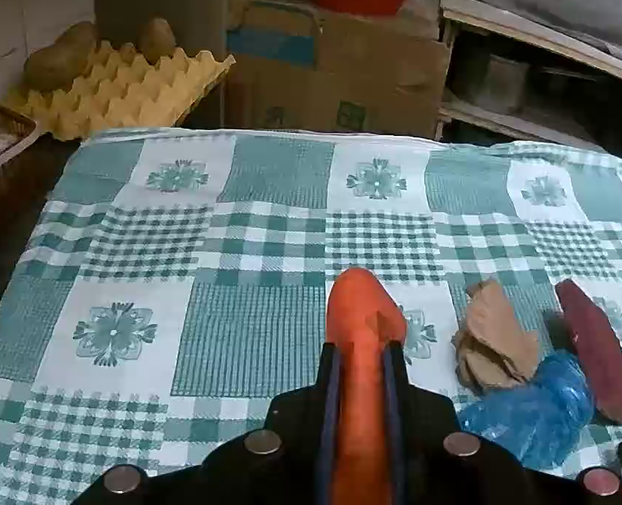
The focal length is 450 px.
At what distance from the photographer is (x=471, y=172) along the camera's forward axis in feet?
1.23

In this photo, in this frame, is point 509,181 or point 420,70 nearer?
point 509,181

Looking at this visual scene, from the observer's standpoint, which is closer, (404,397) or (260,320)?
(404,397)

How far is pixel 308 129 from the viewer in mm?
737

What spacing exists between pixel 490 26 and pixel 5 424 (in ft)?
2.62

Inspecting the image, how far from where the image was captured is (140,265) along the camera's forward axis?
272 millimetres

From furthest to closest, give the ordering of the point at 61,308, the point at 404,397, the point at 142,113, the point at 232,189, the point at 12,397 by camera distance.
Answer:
1. the point at 142,113
2. the point at 232,189
3. the point at 61,308
4. the point at 12,397
5. the point at 404,397

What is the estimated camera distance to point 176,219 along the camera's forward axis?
30.6 centimetres

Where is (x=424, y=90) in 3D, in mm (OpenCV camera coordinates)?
(164, -241, 630)

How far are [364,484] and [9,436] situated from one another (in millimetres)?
193

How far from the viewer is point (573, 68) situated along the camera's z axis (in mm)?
777

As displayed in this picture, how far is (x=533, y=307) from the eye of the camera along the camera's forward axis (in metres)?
0.27

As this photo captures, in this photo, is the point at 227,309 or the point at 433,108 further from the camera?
the point at 433,108

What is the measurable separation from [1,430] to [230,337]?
0.14m

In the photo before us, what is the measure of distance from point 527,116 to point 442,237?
0.68 meters

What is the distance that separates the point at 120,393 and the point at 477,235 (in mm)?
262

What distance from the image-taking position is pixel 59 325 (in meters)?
0.23

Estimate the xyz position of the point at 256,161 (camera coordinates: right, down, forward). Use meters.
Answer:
(-0.044, -0.072, 0.357)

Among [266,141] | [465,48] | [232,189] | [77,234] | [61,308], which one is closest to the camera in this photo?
[61,308]

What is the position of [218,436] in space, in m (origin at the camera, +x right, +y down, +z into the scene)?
(-0.044, 0.085, 0.198)

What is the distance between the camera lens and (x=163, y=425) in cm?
19.9

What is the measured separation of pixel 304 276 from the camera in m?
0.28

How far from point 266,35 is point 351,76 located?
0.15 m
